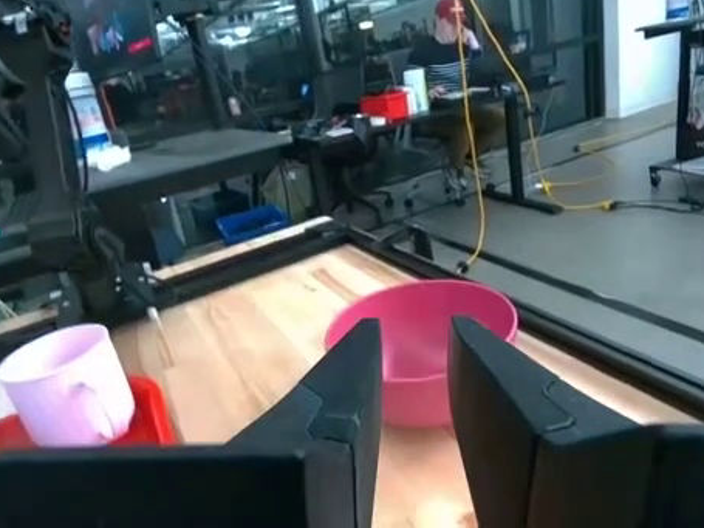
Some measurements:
To drag the pink cup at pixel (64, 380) toward the middle of the image, which side of it do you hold, left or right?
Answer:
right
Where, right or left, would the pink cup be in a top-bottom flipped copy of the picture?
Answer:
left
